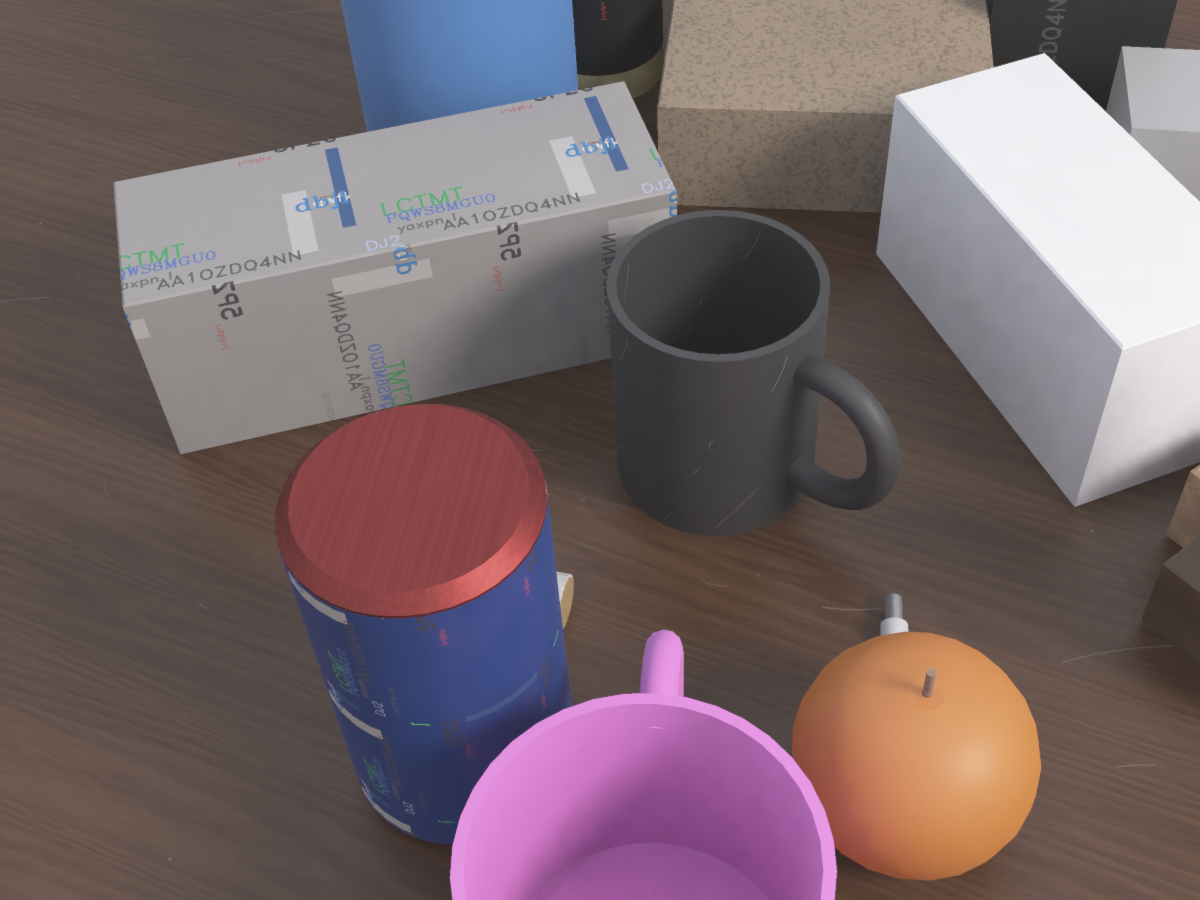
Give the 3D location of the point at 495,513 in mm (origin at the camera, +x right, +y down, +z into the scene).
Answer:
(-25, 15, 354)

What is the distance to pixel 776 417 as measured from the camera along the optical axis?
1.516 feet

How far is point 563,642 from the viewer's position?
405 mm

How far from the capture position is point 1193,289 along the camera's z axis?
45.8 cm

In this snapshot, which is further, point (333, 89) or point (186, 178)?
point (333, 89)

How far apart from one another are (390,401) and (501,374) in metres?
0.04

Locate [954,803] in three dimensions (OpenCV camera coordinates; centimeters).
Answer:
(8.9, 8.9, 37.7)

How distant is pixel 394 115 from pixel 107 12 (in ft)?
0.78

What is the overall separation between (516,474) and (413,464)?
26 millimetres

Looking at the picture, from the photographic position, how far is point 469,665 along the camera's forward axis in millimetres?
360

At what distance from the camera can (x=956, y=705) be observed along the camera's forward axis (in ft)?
1.26

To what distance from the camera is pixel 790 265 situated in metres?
0.48

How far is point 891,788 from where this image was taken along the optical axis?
37.8 cm

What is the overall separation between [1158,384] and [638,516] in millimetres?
171

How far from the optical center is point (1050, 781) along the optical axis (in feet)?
1.43

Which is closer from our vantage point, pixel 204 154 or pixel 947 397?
pixel 947 397

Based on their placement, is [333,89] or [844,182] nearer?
[844,182]
